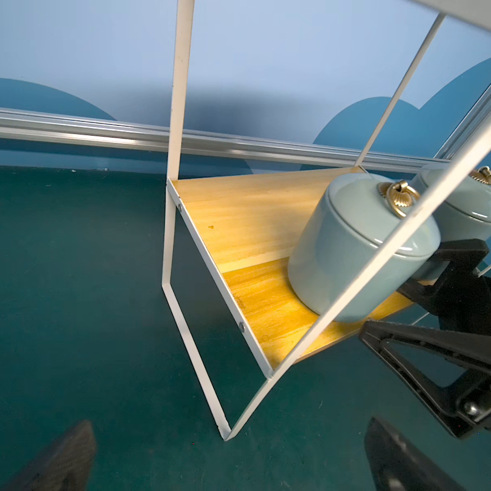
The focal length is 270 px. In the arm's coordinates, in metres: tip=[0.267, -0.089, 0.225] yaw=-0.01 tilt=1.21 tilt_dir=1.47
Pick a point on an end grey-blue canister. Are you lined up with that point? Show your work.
End grey-blue canister: at (354, 217)
Where the gripper would land if it went straight down: (174, 488)
Offset right in the image ≈ 0.069 m
Offset up in the image ≈ 0.099 m
Image right, in the arm's axes = (cos(yaw), sin(yaw)) = (cos(-0.01), sin(-0.01)) = (1.000, -0.010)
Image up, in the arm's axes = (-sin(yaw), cos(yaw)) = (0.010, 1.000)
Move = offset right × image right + offset up × image up = 0.069 × (1.000, -0.010) + 0.099 × (0.010, 1.000) = (0.070, 0.098) m
New position = tip + move = (0.267, -0.089) + (0.070, 0.098) = (0.337, 0.009) m
Length of the move = √(0.070² + 0.098²) = 0.120 m
Lined up (within 0.02 m)? 0.120 ≥ 0.02, so no
